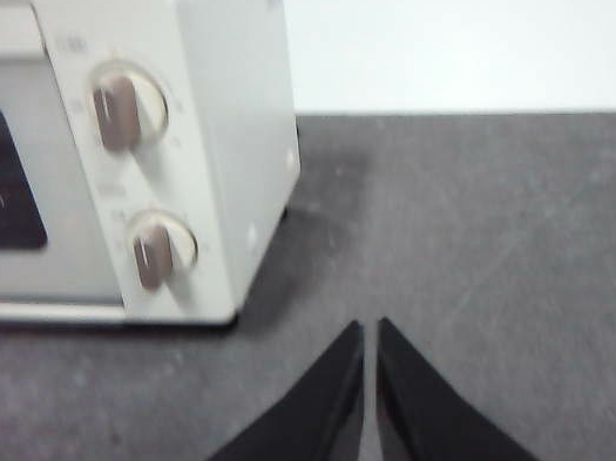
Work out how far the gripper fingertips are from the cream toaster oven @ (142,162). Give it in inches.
approx 7.1 inches
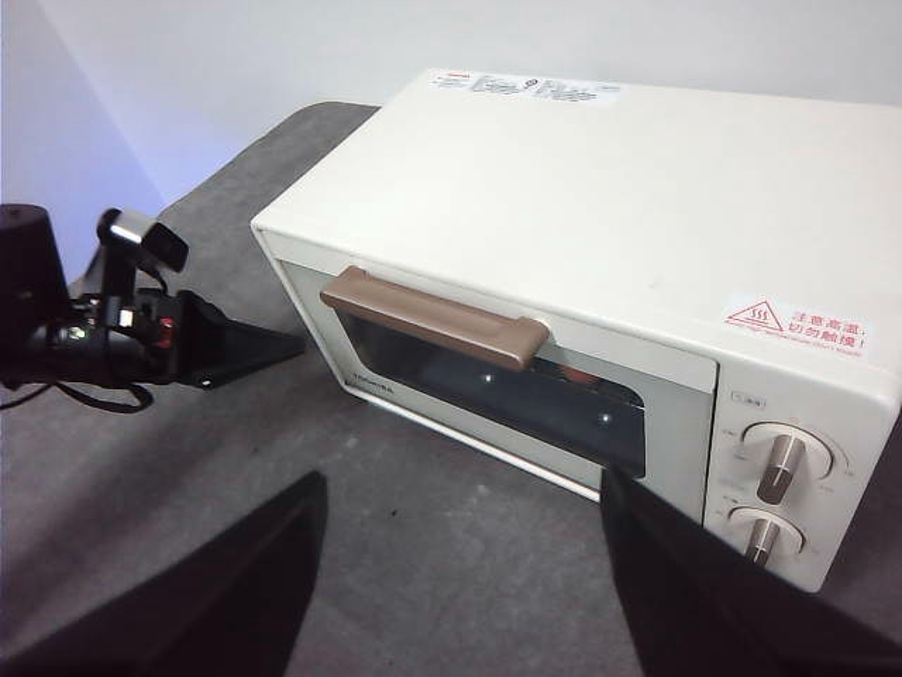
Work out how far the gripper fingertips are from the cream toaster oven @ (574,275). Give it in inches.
approx 8.0 inches
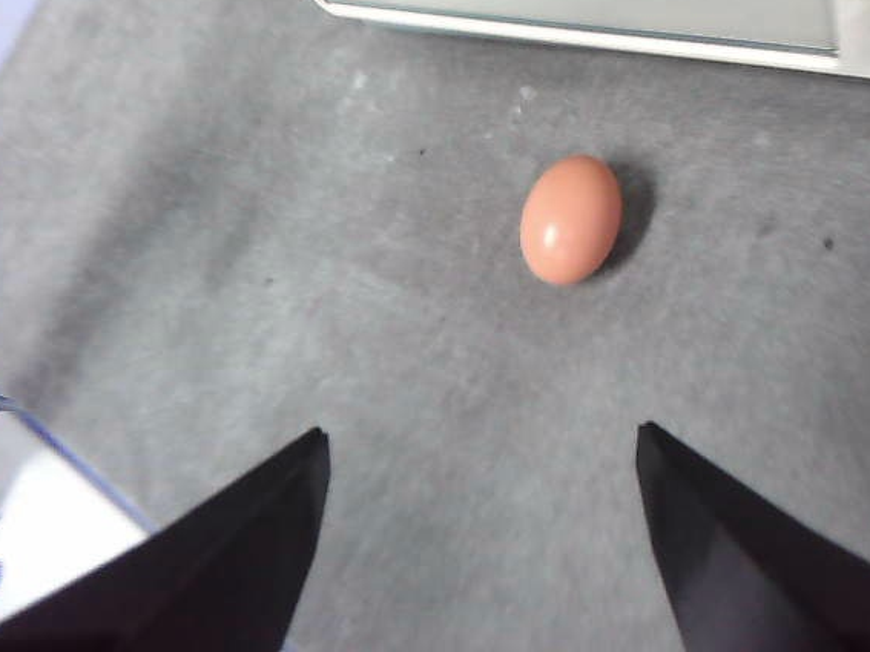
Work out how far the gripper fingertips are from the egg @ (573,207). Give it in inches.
approx 7.2 inches
